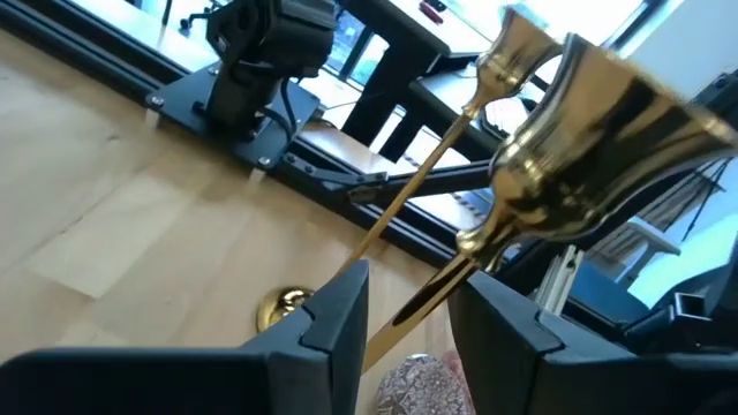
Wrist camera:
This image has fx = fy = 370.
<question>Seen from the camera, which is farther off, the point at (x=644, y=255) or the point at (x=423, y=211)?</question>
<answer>the point at (x=644, y=255)</answer>
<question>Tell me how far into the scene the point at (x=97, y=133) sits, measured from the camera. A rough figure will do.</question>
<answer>31 centimetres</answer>
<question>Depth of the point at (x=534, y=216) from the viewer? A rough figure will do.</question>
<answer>8 centimetres</answer>
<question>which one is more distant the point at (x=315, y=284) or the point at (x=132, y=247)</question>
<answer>the point at (x=315, y=284)</answer>
